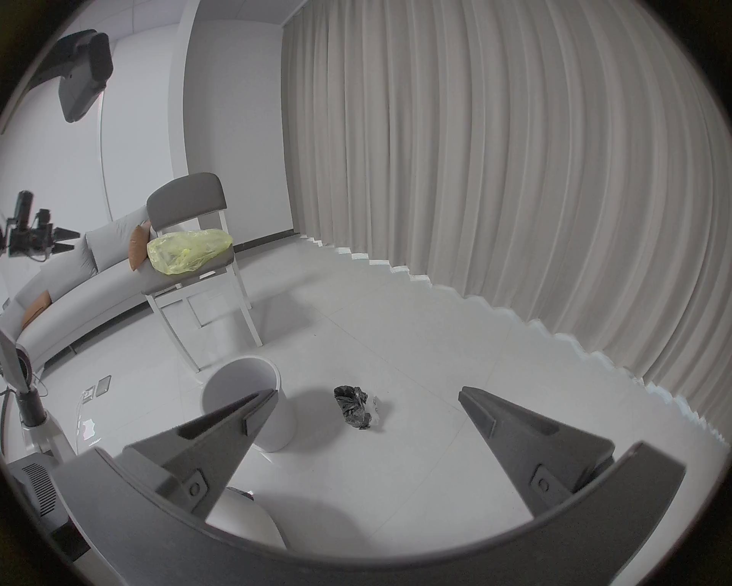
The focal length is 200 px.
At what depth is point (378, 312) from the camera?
3.446 feet

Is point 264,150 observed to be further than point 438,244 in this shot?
Yes

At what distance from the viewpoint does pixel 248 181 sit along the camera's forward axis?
1.86 m

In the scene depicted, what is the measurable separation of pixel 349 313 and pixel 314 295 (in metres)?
0.31

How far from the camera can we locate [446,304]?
3.577ft

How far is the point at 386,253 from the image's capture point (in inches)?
61.46

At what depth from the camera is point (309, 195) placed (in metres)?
1.92

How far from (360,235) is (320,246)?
601 millimetres

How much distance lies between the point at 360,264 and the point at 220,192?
1.11m

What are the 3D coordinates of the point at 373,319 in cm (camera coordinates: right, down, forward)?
(4.3, 13.2, 101.0)

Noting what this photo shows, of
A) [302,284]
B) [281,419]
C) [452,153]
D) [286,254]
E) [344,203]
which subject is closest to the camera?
[281,419]

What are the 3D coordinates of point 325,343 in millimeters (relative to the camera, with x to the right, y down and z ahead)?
(-180, 229, 869)

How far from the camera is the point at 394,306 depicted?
1.10 m

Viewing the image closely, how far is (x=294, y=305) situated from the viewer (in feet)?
3.73

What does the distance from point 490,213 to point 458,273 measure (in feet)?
1.30

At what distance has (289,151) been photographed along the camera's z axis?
6.266 feet

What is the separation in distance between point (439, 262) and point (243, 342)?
3.905 ft

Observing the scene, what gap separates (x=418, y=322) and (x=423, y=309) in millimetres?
124

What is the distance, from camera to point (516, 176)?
68.3 centimetres

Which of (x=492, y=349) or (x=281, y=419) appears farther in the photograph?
(x=492, y=349)

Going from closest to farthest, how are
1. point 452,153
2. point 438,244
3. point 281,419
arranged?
point 281,419 < point 452,153 < point 438,244

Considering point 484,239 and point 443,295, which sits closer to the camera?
point 484,239

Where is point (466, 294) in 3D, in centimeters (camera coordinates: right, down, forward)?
(61.5, 0.6, 110.8)
